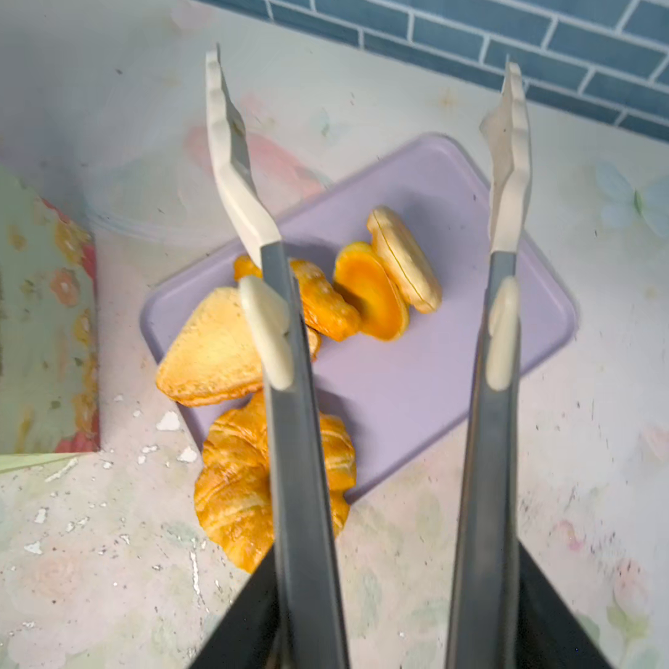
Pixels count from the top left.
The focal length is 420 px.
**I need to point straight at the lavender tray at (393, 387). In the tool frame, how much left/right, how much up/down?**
right by 0.3in / down by 6.2in

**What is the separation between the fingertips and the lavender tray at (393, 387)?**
12.6in

